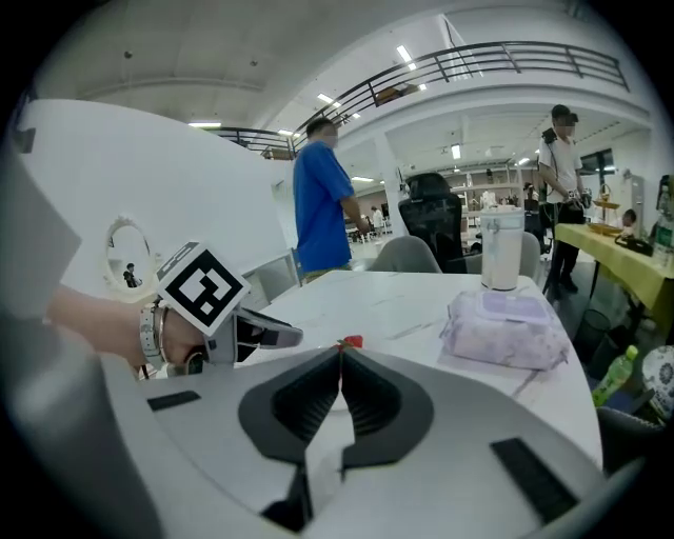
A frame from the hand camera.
pixel x=439, y=146 depth (centimetres) = 281
pixel x=417, y=312/pixel x=338, y=199 closer to camera = pixel x=417, y=312
shallower of pixel x=325, y=340 and pixel x=401, y=232 = pixel x=325, y=340
pixel x=437, y=213 distance from viewpoint (centimetres) = 88
measured depth of pixel x=333, y=311 (centimetres) = 39
